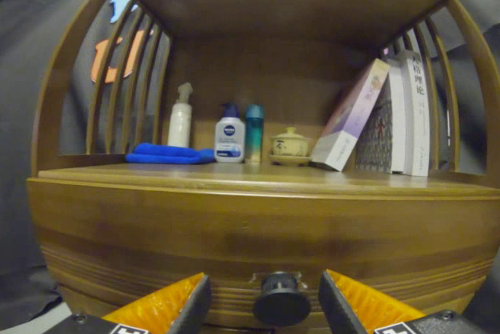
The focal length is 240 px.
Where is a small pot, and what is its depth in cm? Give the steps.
Pixel: (290, 144)
Edge pixels: (271, 141), (308, 141)
Span in pixels = 308 - 271 = 37 px
True span ≈ 6.6 cm
Distance from the camera = focal length × true span / span in pixels = 240 × 6.6 / 37 = 42.8 cm
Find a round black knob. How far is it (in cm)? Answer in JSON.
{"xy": [283, 306], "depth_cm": 13.0}
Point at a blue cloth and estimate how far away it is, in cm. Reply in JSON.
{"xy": [137, 155], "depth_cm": 34.7}
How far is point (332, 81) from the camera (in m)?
0.471
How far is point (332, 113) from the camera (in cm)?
47.0
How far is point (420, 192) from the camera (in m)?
0.160
